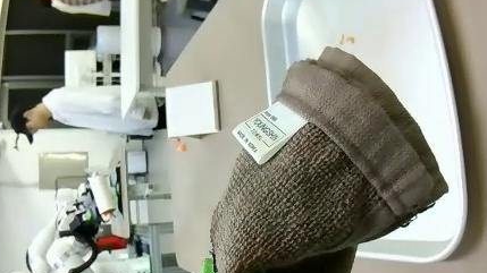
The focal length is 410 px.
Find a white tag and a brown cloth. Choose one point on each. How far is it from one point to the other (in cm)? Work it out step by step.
White tag: at (265, 134), depth ≈ 13.3 cm
Brown cloth: at (358, 173), depth ≈ 11.9 cm
Gap across the image ≈ 2.9 cm
Depth gap = 13.3 - 11.9 = 1.4 cm
Distance = √(gap across the image² + depth gap²) = √(2.9² + 1.4²) = 3.2 cm
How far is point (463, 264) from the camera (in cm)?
29.3
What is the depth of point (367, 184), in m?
0.119
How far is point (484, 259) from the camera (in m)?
0.273
